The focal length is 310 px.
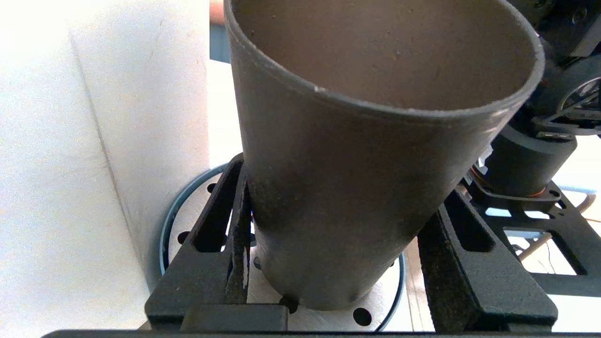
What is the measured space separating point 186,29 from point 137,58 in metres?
0.036

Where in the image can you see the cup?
(357, 141)

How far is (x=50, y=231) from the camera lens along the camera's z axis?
0.096m

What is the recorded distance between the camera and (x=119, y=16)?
88mm

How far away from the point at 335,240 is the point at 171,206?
0.314 ft

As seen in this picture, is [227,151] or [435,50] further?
[227,151]

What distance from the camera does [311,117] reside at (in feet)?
0.231

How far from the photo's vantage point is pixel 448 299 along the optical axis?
0.354ft

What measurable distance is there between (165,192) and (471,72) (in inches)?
5.63

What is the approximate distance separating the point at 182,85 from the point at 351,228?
9.8 centimetres

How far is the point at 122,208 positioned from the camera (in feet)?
0.377

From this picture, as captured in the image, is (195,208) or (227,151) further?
(227,151)

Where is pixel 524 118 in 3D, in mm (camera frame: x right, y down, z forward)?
(223, -52, 305)

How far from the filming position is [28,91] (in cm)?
7.1

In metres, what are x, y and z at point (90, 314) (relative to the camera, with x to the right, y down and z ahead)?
(-0.092, 0.063, 0.133)

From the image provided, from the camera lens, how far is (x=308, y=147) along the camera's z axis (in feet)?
0.257

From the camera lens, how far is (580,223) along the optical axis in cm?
33.5

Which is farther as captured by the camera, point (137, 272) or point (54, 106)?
point (137, 272)
